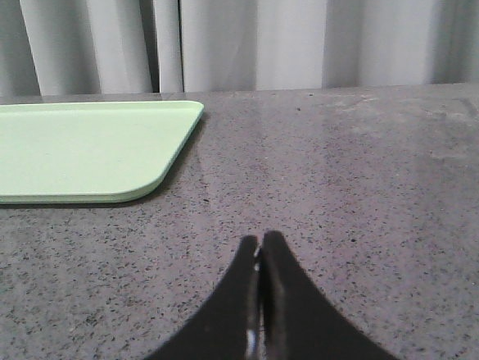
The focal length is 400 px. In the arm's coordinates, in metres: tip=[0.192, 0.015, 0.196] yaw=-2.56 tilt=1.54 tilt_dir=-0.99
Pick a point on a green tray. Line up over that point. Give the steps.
Green tray: at (82, 147)
Going straight down, the gripper lands: below the picture
Error right in the picture ≈ -0.206 m
Error up in the picture ≈ 0.315 m
Picture right, in the arm's axes = (cos(yaw), sin(yaw)) = (cos(-2.56), sin(-2.56)) = (-0.836, -0.549)
Picture up, in the arm's axes = (-sin(yaw), cos(yaw)) = (0.549, -0.836)
Move = error right × picture right + error up × picture up = -0.206 × (-0.836, -0.549) + 0.315 × (0.549, -0.836) = (0.345, -0.150) m
Goal = tip + move = (0.192, 0.015) + (0.345, -0.150) = (0.537, -0.135) m
Distance to move = √(0.345² + (-0.150)²) = 0.376 m
Already lined up (within 0.02 m)? 0.376 ≥ 0.02, so no
